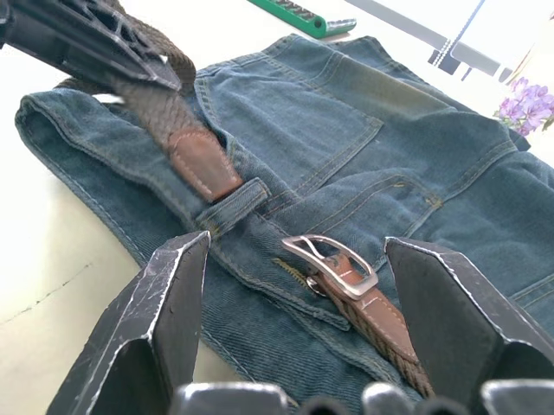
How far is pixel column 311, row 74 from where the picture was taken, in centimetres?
~36.4 cm

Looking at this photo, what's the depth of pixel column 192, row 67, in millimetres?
~235 mm

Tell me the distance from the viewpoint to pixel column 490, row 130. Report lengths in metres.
~0.321 m

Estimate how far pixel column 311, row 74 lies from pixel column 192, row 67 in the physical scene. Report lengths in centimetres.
~16.7 cm

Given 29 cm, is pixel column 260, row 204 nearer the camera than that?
Yes

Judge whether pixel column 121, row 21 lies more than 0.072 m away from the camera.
Yes

